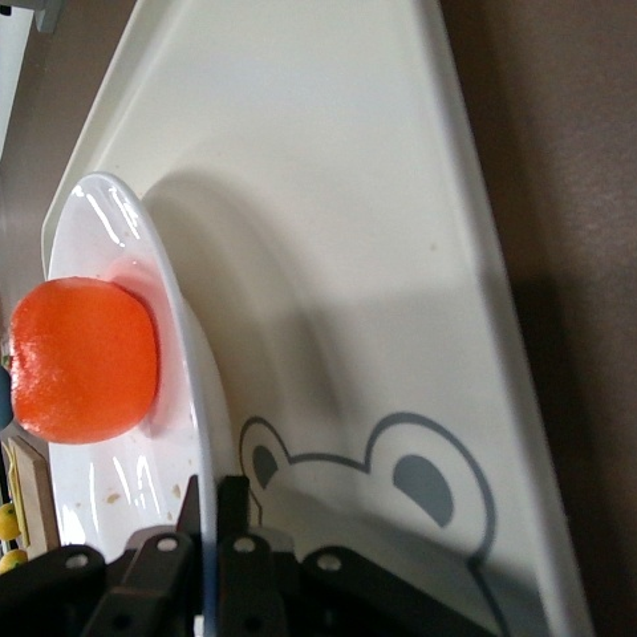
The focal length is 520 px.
The orange at pixel column 82, row 335 less wide than 14 cm?
Options: Yes | No
Yes
How far do you reckon the plate at pixel column 121, row 485 is from the orange at pixel column 82, row 335?
Options: 14.6 cm | 10.3 cm | 7.2 cm | 20.7 cm
10.3 cm
I need to know which of the plate at pixel column 121, row 485 and the orange at pixel column 82, row 335 is farther from the camera.
Options: the orange | the plate
the plate
